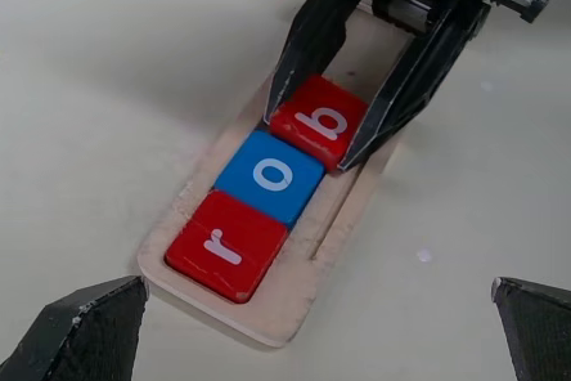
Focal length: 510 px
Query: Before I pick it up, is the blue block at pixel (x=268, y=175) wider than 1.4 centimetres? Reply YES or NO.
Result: YES
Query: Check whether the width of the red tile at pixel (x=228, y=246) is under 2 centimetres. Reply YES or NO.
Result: NO
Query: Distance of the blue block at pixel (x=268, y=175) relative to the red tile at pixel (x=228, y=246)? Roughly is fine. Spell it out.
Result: three centimetres
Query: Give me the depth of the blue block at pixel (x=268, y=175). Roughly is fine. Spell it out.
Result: nineteen centimetres
